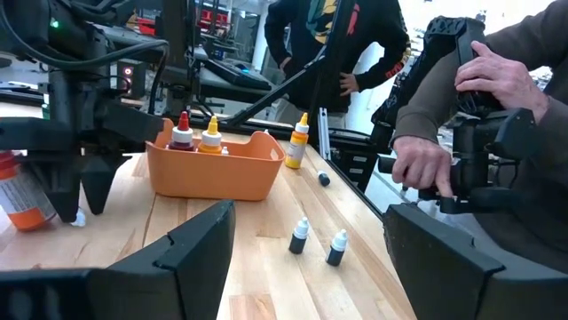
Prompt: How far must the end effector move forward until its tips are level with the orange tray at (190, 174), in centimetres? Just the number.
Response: 28.8

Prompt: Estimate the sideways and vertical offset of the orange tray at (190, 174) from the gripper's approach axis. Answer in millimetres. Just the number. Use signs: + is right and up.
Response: [-151, -103]

